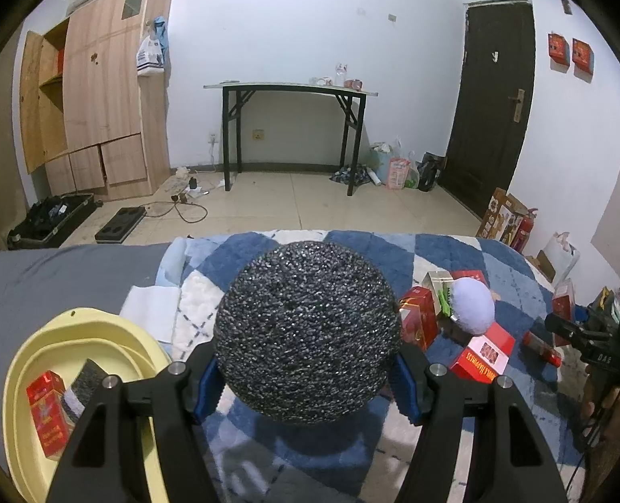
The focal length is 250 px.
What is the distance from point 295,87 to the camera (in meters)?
1.261

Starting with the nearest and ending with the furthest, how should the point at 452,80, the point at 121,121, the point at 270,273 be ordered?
the point at 270,273, the point at 121,121, the point at 452,80

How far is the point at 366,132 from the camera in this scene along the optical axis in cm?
182.9

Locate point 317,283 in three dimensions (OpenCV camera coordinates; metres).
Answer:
(0.002, 0.011, 0.085)

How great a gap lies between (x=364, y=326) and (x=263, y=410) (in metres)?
0.049

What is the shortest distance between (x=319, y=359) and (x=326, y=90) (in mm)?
1579

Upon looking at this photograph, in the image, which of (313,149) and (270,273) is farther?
(313,149)

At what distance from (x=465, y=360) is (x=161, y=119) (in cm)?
208.3

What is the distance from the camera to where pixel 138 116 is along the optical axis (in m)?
1.115

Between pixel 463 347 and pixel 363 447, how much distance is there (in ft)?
0.506

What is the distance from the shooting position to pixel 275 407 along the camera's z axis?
0.076 m

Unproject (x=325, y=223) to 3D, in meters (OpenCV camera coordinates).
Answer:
(0.085, -0.155, 1.373)

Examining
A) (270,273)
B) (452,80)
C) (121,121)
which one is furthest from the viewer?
(452,80)

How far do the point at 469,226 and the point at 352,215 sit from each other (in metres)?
0.937

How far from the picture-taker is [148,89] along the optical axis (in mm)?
1107

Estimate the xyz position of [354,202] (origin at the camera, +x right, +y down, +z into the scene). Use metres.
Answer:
(0.305, -0.332, 1.634)

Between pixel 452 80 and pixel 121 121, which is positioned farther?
pixel 452 80

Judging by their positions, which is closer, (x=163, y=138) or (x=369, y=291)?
(x=369, y=291)

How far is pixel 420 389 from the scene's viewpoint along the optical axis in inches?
2.61

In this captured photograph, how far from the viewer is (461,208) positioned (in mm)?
1781

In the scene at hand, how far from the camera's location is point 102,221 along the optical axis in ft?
3.771

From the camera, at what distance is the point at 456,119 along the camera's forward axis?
1702 millimetres

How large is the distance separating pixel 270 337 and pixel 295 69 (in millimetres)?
1941
